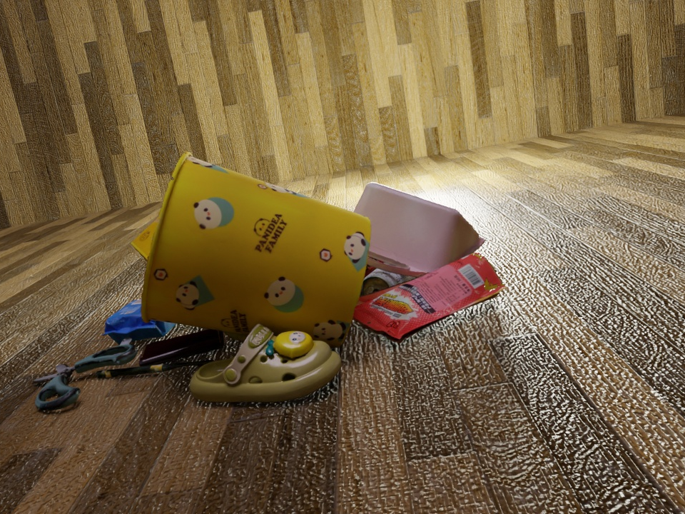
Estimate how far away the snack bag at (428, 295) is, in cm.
93.3
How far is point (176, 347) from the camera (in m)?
0.971
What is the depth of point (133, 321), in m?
1.056
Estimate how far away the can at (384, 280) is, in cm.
105.9
